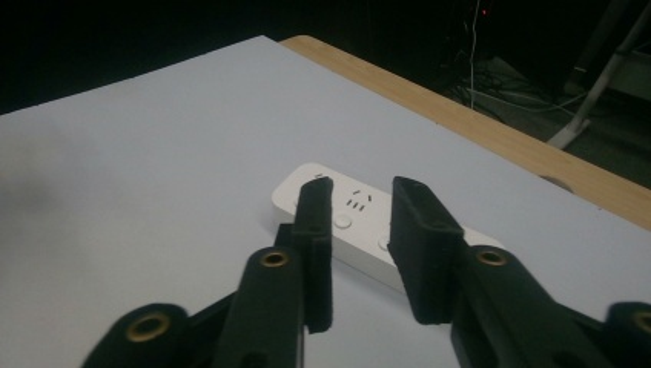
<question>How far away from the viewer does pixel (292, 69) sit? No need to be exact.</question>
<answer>0.54 meters</answer>
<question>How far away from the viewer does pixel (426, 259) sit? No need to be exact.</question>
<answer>0.08 meters</answer>
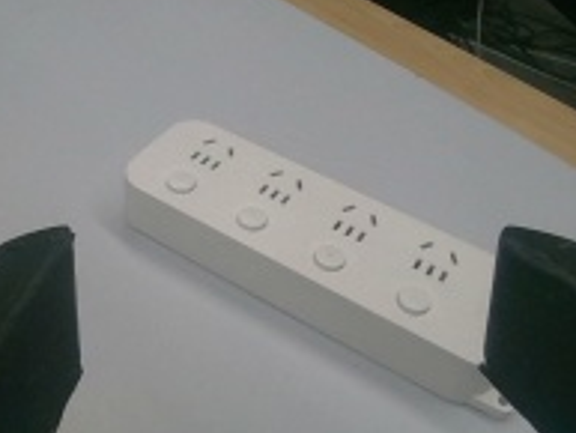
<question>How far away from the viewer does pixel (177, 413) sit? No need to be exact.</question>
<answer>0.27 meters</answer>
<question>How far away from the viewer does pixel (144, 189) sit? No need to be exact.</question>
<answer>0.32 meters</answer>
